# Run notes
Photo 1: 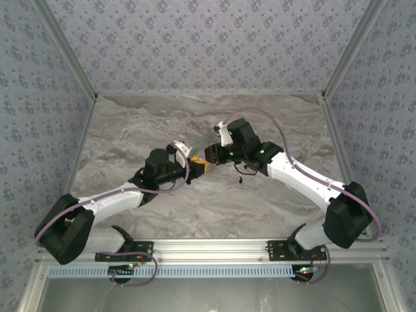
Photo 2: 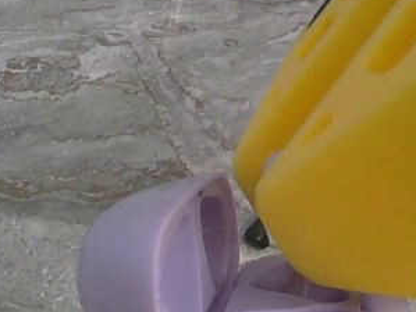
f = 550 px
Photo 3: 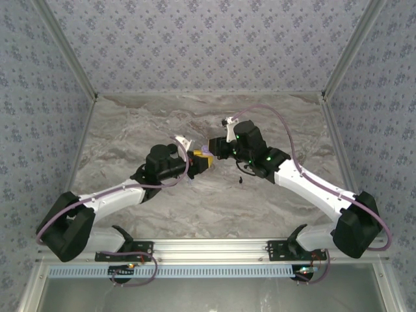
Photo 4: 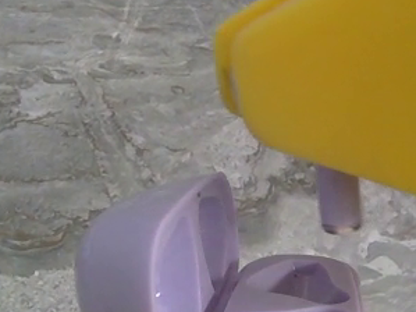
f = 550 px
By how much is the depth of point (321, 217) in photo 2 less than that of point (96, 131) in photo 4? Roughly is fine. 0.35 m
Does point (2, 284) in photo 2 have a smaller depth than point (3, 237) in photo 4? yes
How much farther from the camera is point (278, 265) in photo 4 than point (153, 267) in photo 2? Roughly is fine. 0.03 m
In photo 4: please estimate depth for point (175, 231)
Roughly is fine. 0.07 m
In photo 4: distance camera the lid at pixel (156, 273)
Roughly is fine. 0.06 m
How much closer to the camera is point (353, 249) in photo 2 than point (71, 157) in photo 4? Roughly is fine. 0.32 m
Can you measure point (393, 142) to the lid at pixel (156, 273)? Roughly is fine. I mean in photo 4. 0.03 m
